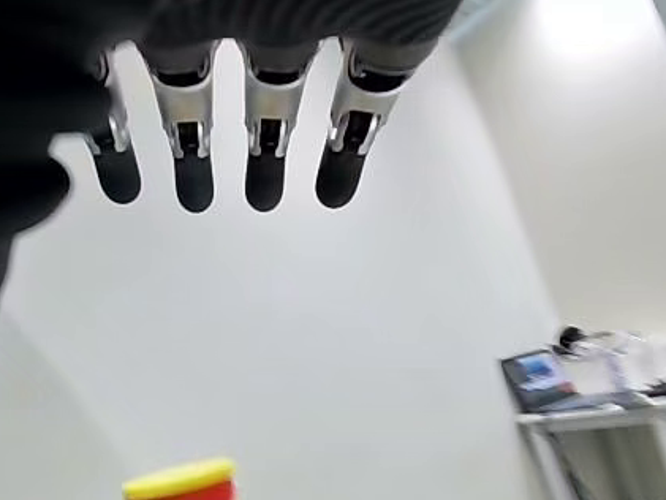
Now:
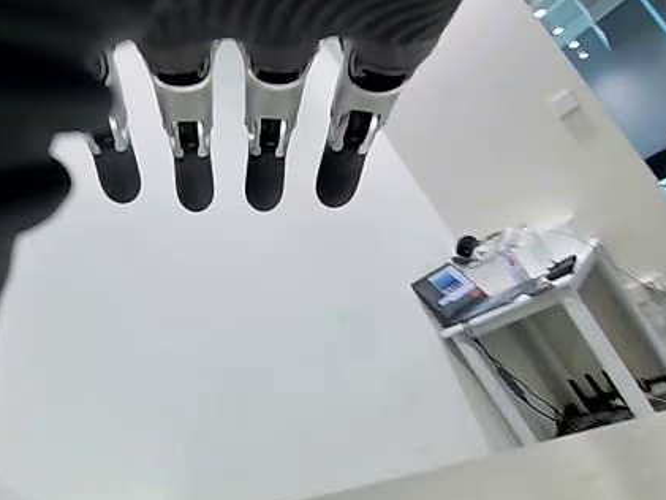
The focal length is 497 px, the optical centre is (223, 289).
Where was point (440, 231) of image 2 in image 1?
[545, 315]
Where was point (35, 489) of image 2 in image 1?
[120, 438]
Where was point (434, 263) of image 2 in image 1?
[528, 345]
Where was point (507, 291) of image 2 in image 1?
[599, 395]
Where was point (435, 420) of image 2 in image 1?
[486, 499]
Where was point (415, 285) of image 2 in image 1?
[502, 362]
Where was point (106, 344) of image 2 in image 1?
[204, 336]
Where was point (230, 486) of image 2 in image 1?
[274, 492]
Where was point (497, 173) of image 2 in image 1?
[623, 273]
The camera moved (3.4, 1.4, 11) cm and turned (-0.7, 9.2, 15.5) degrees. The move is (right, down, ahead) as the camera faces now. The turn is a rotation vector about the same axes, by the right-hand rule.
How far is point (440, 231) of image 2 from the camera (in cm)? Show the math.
Match in image 1: (545, 315)
Lens distortion: small
Without the rotation = (545, 315) rotated by (0.7, -9.2, -15.5) degrees = (437, 237)
Disparity in y = 237 - 231 = 6 px, too small to triangulate
Estimated depth ~ 195.4 cm
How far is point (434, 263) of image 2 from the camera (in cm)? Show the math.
Match in image 1: (528, 345)
Lens distortion: small
Without the rotation = (528, 345) rotated by (0.7, -9.2, -15.5) degrees = (431, 268)
Disparity in y = 268 - 263 = 5 px, too small to triangulate
Estimated depth ~ 181.9 cm
